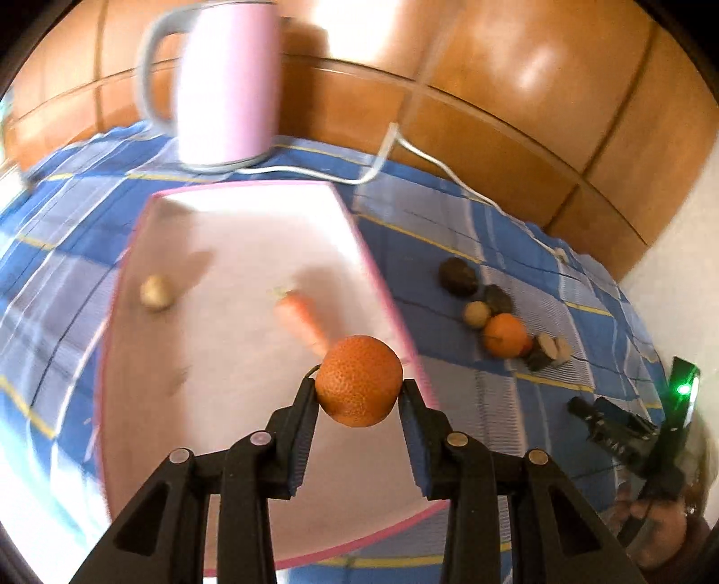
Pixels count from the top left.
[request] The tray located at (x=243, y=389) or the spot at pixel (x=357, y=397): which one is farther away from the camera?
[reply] the tray located at (x=243, y=389)
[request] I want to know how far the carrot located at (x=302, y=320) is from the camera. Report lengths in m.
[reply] approx. 0.174 meters
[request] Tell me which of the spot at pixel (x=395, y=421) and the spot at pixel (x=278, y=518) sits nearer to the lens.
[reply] the spot at pixel (x=278, y=518)
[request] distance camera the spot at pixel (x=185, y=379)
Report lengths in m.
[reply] approx. 0.142 meters
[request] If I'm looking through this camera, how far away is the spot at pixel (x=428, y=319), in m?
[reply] approx. 0.232 meters
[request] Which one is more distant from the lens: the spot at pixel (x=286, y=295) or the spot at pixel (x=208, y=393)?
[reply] the spot at pixel (x=286, y=295)
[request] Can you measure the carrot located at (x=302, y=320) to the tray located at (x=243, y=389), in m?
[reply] approx. 0.057 meters
